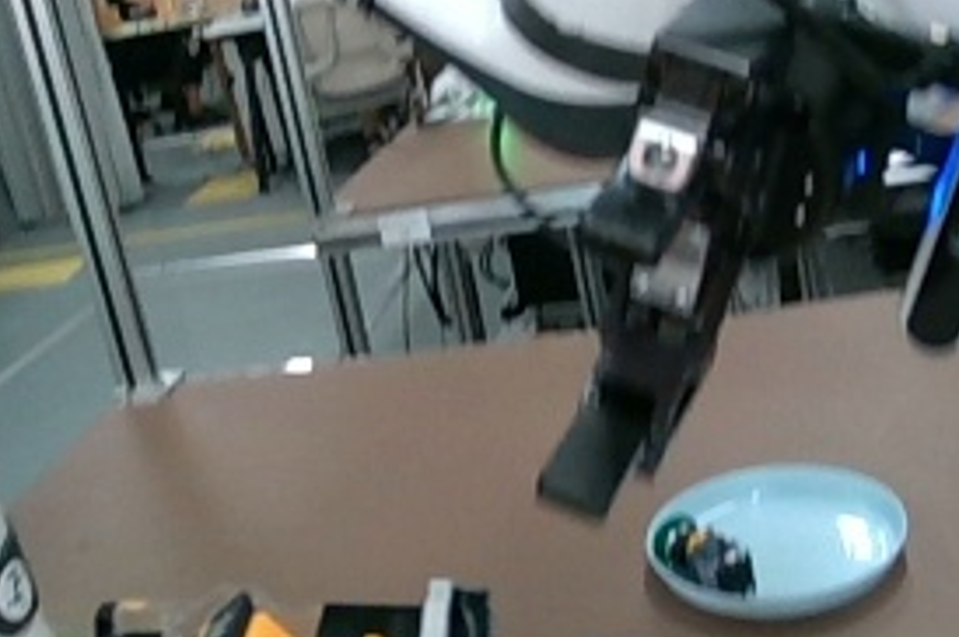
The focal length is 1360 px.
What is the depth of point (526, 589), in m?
0.99
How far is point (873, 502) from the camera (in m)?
0.98
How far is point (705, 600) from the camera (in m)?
0.91
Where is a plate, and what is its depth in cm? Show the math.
Location: (810, 537)
Edge pixels: (645, 542), (904, 542)
Size in the image = 904 - 645 = 259 px
Actual size: about 18.1 cm
Depth = focal length * actual size / size in the image = 1360 * 18.1 / 259 = 95.0 cm
